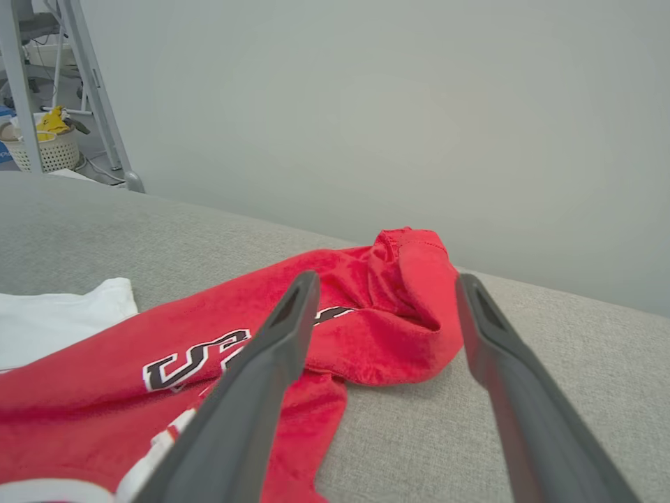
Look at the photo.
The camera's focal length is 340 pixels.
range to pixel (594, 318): 306 mm.
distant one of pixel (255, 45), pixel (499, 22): Pixel (255, 45).
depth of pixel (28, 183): 508 mm.
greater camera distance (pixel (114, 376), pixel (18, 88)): Pixel (18, 88).
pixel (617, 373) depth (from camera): 245 mm.
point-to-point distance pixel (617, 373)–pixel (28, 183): 725 mm.
